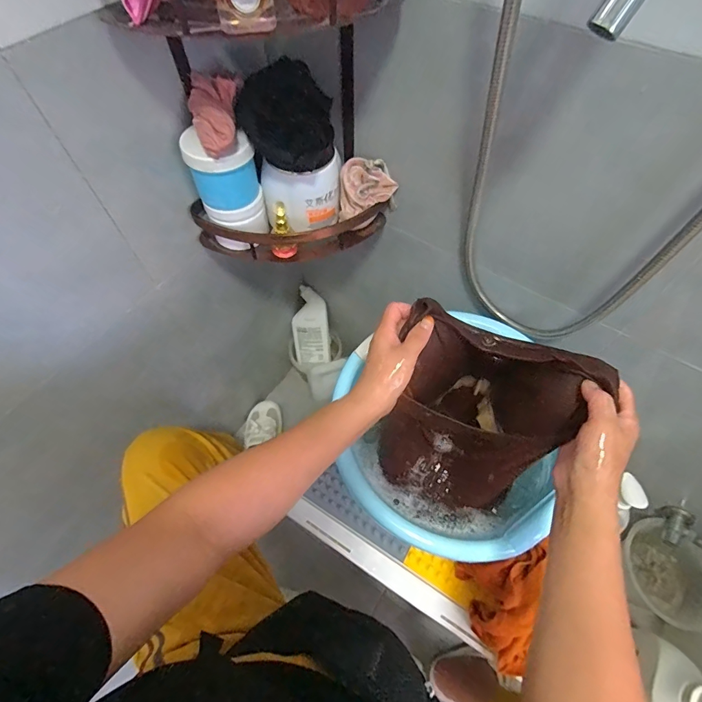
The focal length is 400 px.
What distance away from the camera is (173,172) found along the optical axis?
20.56 inches

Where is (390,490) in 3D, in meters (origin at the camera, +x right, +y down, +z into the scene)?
(0.057, 0.198, 0.564)

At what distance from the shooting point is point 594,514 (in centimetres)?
33.4

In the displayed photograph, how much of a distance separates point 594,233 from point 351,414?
35.6cm

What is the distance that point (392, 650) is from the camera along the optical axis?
43.6 cm

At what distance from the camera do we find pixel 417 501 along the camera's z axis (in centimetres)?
55.1

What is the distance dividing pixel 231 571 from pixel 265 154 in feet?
1.78

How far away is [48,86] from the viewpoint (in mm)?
363

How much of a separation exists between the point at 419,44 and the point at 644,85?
0.23 meters

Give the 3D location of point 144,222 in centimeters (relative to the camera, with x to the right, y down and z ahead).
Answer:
(-27.3, -17.0, 52.3)

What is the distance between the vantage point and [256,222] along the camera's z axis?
22.56 inches

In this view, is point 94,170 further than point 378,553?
No

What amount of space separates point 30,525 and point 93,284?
1.299ft

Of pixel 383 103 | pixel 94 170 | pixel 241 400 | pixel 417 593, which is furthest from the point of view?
pixel 241 400

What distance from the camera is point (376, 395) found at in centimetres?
40.7

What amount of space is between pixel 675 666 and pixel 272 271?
0.96 m

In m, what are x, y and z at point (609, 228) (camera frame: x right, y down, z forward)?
(0.294, -0.140, 0.452)

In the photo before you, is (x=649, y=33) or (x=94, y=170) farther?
(x=94, y=170)

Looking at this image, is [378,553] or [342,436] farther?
[378,553]

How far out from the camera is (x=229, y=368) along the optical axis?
902 millimetres

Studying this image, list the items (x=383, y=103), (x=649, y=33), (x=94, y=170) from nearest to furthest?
(x=649, y=33), (x=94, y=170), (x=383, y=103)

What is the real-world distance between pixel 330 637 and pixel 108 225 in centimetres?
55.3

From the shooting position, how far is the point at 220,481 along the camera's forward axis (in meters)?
0.35
